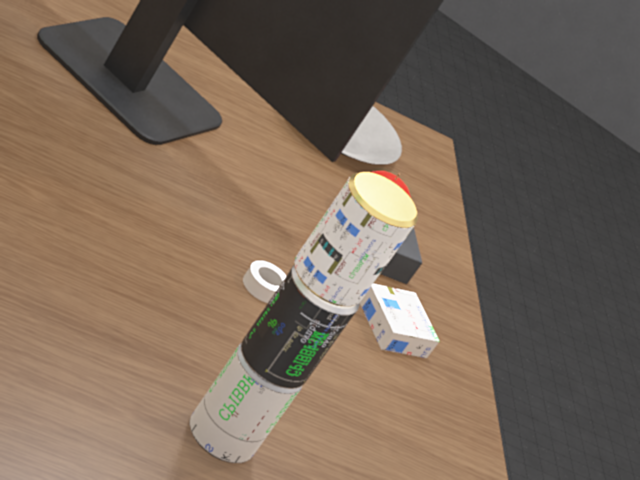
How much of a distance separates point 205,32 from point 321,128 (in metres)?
0.194

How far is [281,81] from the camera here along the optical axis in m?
2.135

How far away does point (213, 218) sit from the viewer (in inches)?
83.22

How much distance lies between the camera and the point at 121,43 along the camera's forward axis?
2.212 metres

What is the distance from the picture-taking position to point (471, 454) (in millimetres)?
2018

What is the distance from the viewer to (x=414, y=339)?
6.865 ft

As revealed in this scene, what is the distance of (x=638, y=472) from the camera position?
3840mm

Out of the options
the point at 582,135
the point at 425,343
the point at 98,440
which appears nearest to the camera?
the point at 98,440

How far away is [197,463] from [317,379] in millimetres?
255

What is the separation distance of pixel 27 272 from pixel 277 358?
1.015 feet

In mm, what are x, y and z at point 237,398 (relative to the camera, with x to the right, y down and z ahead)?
(-80, 154, 1736)

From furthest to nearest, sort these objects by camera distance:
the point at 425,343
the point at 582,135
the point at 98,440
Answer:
the point at 582,135, the point at 425,343, the point at 98,440

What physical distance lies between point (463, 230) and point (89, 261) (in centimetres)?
67.0

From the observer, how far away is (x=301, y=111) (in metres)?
2.129

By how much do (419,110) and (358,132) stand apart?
2197 mm

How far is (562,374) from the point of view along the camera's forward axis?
399.1 cm

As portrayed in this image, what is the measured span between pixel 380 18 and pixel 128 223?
37.0 cm

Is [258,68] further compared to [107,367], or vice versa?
[258,68]

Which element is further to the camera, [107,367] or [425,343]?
[425,343]

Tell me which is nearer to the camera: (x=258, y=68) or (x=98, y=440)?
(x=98, y=440)

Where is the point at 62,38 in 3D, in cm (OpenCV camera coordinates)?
(-32.1, -25.1, 223.0)

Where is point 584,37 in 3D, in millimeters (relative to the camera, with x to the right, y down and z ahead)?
(759, -581, 5137)

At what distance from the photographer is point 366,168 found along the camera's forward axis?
7.913ft
